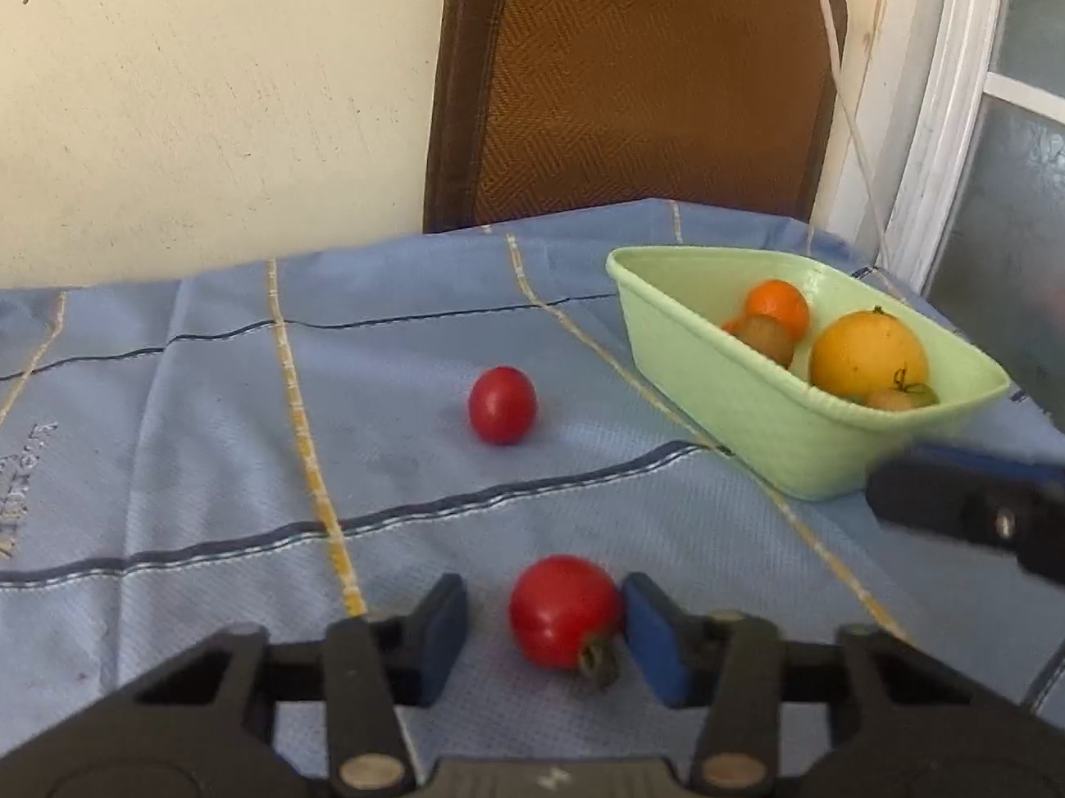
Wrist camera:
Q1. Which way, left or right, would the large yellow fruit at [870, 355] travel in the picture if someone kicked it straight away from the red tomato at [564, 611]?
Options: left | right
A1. right

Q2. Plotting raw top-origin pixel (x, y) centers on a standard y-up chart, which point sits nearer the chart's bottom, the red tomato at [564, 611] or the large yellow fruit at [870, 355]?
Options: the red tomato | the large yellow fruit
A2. the large yellow fruit

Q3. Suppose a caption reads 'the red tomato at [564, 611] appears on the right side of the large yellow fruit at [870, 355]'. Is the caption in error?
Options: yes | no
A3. yes

